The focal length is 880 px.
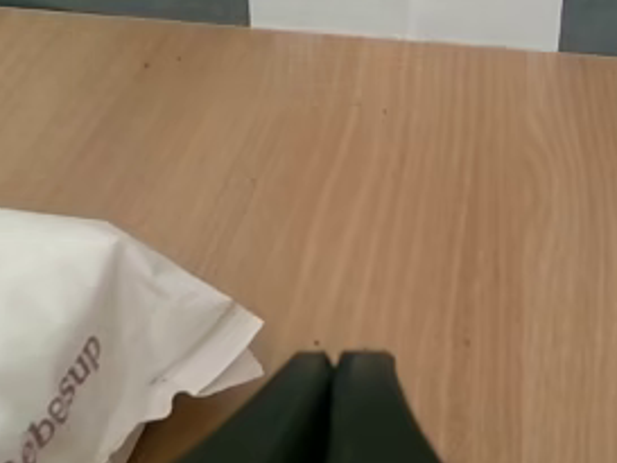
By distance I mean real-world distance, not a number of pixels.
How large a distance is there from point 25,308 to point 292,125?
0.186m

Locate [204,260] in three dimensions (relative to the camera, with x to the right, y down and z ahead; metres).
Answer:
(-0.035, 0.010, 0.316)

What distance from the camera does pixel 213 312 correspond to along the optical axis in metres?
0.242

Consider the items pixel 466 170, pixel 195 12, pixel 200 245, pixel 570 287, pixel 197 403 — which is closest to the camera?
pixel 197 403

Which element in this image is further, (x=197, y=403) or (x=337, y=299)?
(x=337, y=299)

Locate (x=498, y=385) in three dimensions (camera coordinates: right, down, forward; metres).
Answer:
(0.057, 0.046, 0.264)

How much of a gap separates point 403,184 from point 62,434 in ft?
0.581

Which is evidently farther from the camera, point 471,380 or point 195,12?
point 195,12

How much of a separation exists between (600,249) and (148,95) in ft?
0.688

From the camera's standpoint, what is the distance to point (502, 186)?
1.108ft

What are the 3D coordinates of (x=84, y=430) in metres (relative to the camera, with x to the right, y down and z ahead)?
(-0.049, 0.044, 0.209)

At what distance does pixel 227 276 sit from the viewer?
30.9cm

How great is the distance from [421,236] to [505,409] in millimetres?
81

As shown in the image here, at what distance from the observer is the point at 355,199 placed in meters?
0.337

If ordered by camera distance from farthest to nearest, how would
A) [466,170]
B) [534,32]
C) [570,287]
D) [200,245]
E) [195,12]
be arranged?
[195,12]
[534,32]
[466,170]
[200,245]
[570,287]

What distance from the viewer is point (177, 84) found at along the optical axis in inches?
15.97

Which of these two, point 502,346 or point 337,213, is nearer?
point 502,346

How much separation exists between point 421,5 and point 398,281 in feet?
0.586

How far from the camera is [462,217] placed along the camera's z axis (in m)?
0.325

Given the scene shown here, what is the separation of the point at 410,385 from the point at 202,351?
66 mm

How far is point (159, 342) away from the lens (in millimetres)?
233

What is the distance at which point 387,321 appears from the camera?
28.7 cm

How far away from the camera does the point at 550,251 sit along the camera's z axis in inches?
12.09
